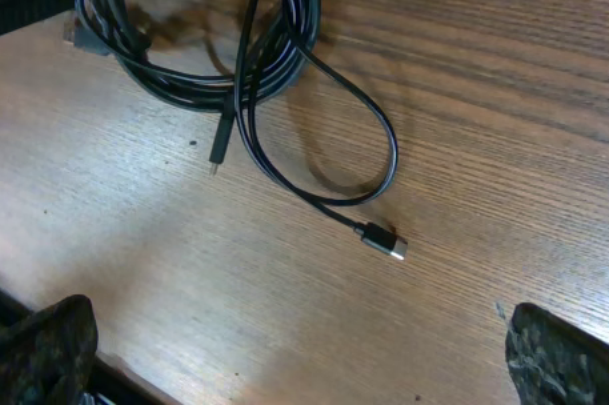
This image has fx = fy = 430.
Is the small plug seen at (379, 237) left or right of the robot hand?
The answer is right.
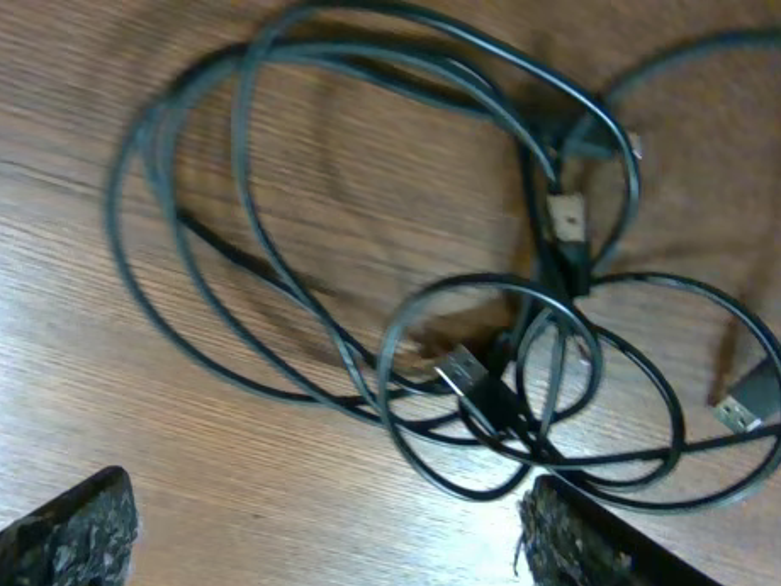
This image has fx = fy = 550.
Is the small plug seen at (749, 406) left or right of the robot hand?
The answer is right.
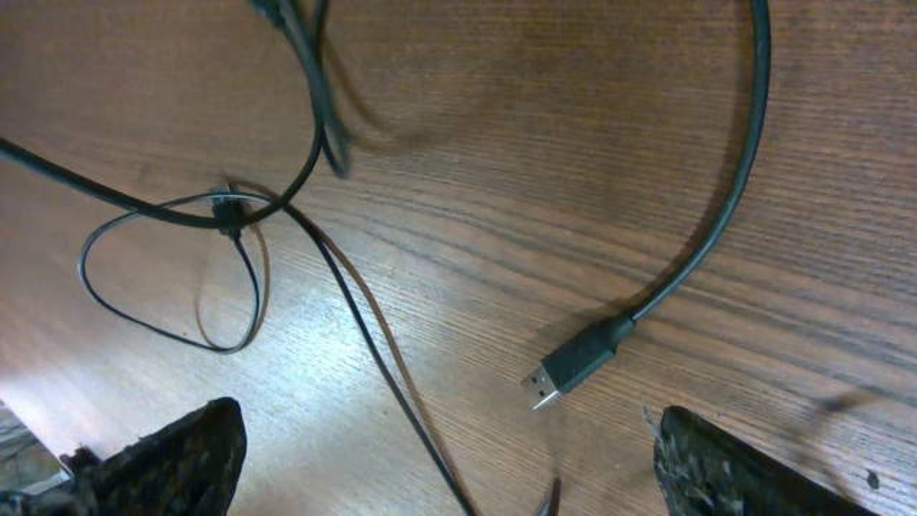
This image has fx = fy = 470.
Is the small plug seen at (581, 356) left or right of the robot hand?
The answer is right.
